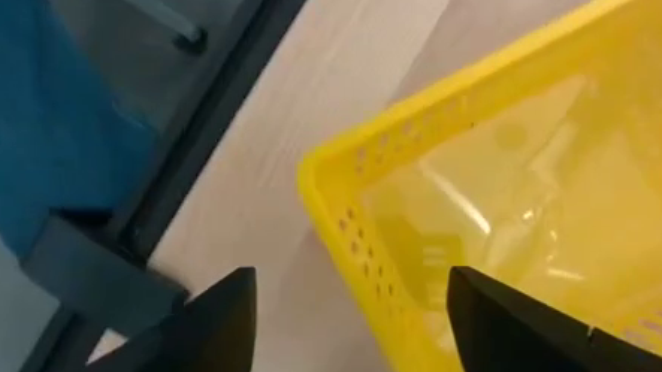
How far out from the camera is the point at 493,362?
86mm

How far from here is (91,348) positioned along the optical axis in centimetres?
16.8

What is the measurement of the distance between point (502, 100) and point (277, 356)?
11.7 centimetres

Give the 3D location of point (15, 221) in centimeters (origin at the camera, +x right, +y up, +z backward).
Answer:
(-12.1, -1.4, -18.0)

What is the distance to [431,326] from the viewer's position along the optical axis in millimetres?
174

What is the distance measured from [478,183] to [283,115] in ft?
0.24

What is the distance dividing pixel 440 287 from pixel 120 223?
0.382 feet

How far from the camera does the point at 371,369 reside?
173 mm

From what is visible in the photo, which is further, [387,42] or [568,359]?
[387,42]

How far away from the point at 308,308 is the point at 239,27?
104mm

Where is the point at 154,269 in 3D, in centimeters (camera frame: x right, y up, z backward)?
(-6.4, -3.0, -17.3)

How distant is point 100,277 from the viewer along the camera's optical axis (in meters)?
0.17

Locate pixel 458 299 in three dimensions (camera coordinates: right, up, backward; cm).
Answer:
(2.6, -2.4, -10.2)

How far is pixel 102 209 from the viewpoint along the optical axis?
0.17 m

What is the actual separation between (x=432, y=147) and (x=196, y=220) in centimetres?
8.7

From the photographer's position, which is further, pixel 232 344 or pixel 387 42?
pixel 387 42

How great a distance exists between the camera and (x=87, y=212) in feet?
0.57

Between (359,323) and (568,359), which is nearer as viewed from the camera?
(568,359)

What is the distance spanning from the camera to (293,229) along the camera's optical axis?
0.17 metres

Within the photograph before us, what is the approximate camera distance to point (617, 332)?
0.568 feet

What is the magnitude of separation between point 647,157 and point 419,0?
0.326ft
